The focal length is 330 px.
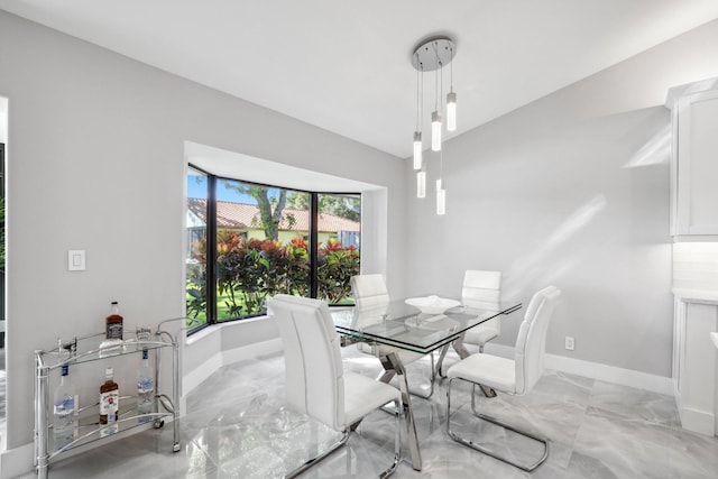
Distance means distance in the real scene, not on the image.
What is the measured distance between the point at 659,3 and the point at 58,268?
444 cm

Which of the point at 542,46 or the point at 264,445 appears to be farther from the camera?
the point at 542,46

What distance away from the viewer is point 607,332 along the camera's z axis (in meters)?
3.13

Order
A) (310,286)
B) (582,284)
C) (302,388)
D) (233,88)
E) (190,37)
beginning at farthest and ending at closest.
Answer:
(310,286) > (582,284) > (233,88) > (190,37) > (302,388)

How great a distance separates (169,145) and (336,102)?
1485 mm

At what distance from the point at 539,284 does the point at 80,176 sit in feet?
13.2

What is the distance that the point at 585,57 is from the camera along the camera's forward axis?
2.93 m

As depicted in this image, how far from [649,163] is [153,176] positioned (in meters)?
4.11

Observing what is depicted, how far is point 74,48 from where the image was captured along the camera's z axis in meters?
1.97

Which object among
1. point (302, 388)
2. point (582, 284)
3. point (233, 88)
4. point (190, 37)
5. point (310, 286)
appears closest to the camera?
point (302, 388)

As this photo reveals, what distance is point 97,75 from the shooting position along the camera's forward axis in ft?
6.74

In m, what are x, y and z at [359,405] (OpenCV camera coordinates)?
(0.00, 0.86, 1.69)

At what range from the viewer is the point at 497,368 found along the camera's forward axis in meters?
2.17

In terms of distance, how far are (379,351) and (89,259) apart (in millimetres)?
1899

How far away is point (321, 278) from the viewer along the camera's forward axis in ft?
15.1

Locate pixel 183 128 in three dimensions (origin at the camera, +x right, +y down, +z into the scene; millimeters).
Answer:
(-1314, -832, 2447)

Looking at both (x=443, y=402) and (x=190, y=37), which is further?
(x=443, y=402)

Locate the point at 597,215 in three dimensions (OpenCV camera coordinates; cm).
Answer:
(231, -23, 317)

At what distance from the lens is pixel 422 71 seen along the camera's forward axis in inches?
107

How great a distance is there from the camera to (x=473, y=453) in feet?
6.55

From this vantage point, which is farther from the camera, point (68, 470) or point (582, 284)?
point (582, 284)

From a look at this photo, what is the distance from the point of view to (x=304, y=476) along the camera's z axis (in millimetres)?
1807

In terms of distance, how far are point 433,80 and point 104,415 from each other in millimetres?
3417
